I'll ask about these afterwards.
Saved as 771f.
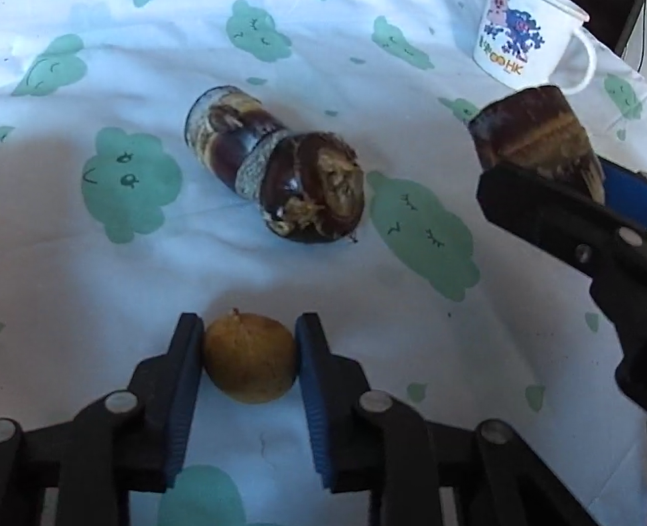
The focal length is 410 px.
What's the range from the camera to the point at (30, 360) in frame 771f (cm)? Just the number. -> 10.3
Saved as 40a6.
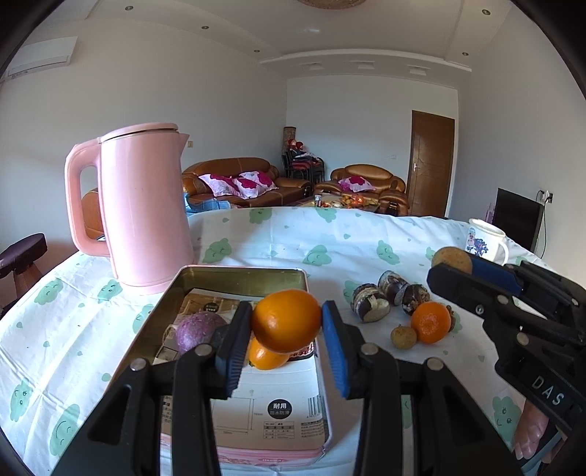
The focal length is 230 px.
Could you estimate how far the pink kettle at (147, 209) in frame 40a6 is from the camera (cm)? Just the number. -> 24.3
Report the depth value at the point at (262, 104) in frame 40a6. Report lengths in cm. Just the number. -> 348.7
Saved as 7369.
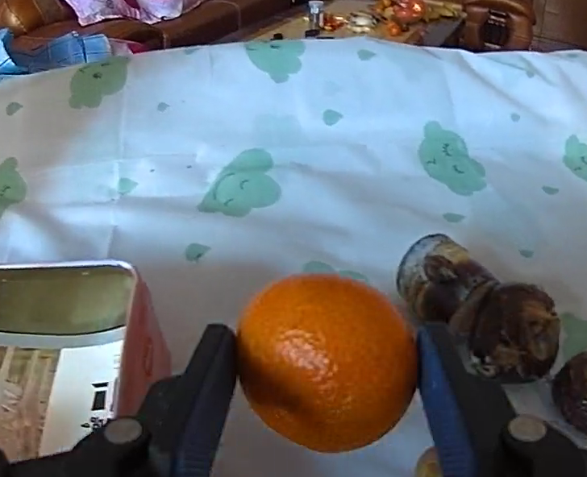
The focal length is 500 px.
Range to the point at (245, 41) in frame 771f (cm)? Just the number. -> 24.9
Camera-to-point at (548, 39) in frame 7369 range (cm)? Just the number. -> 359.1
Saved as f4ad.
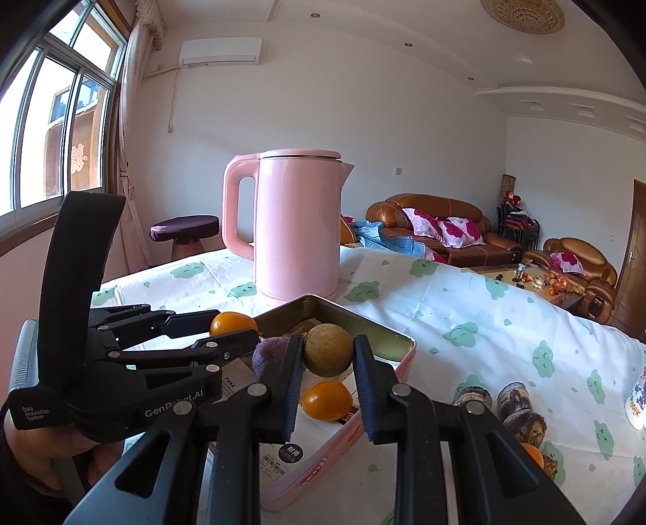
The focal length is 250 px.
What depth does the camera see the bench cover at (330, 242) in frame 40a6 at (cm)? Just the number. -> 42.0
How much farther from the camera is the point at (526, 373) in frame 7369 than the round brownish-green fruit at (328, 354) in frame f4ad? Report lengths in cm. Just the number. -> 6.8
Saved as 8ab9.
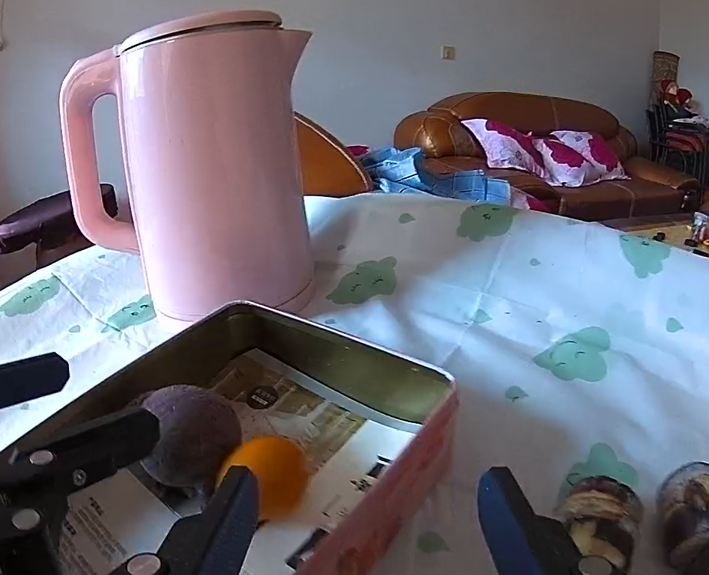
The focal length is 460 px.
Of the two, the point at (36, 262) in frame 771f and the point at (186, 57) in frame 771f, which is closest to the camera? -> point at (36, 262) in frame 771f
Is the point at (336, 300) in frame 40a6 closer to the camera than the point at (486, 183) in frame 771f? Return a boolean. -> False
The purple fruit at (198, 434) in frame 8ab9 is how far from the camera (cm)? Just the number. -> 17.9
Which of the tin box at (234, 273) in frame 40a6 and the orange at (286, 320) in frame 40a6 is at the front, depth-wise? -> orange
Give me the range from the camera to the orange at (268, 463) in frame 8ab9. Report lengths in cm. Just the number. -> 17.6
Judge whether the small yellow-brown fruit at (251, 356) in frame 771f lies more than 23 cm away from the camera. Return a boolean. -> False
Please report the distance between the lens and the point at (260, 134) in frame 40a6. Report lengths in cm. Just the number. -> 368.2
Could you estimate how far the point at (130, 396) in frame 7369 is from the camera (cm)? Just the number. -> 14.2
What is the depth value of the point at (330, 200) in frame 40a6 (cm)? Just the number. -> 222.6
